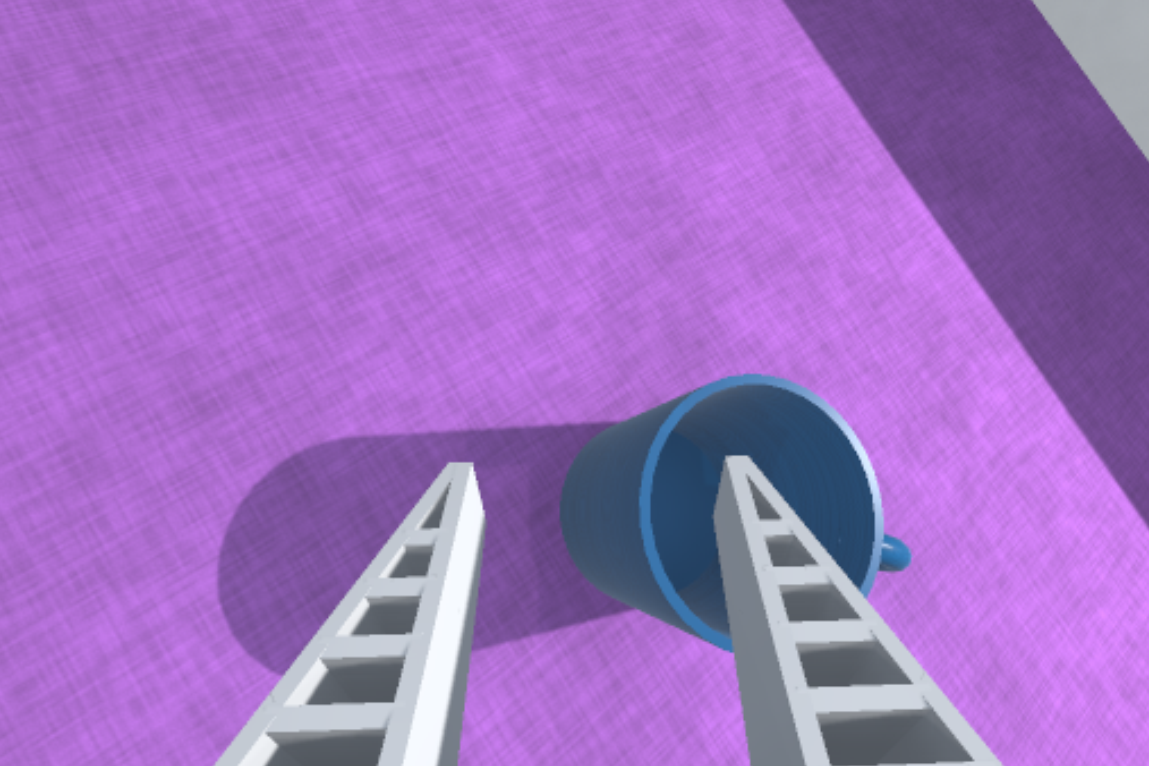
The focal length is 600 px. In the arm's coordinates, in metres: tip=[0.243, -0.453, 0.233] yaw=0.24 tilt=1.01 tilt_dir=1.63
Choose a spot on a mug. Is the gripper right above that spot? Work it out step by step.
Mug: at (687, 490)
Where the gripper would land if lowered vertically: (499, 501)
Offset right in the image: about 0.081 m
Offset up in the image: about 0.003 m
Image right, in the arm's axes = (cos(yaw), sin(yaw)) = (cos(0.24), sin(0.24)) = (0.971, 0.238)
Image up, in the arm's axes = (-sin(yaw), cos(yaw)) = (-0.238, 0.971)
Move = offset right * image right + offset up * image up = 0.081 * (0.971, 0.238) + 0.003 * (-0.238, 0.971) = (0.078, 0.022) m
New position = tip + move = (0.243, -0.453) + (0.078, 0.022) = (0.321, -0.431) m
Length of the move = sqrt(0.078^2 + 0.022^2) = 0.081 m
Lined up (within 0.02 m)? 0.081 >= 0.02, so no
